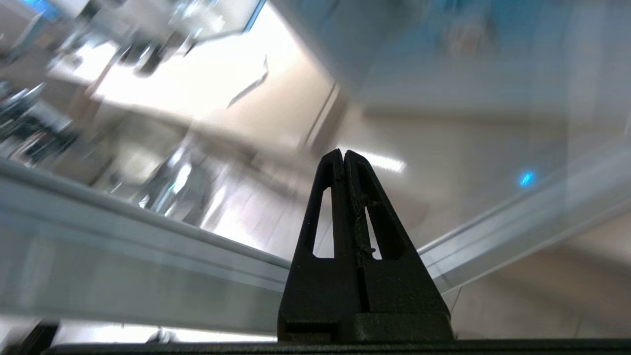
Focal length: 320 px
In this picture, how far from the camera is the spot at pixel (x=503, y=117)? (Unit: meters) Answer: About 0.362 meters.
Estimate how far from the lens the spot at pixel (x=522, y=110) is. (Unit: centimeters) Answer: Approximately 33.9 centimeters.
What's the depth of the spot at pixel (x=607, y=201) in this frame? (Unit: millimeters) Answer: Roughly 300 millimeters.
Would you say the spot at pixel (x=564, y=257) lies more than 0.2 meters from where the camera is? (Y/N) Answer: Y
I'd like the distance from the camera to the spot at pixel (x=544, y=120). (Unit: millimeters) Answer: 336 millimeters.
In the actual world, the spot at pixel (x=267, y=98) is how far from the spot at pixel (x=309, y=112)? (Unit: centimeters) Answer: Straight line: 15.3 centimeters.
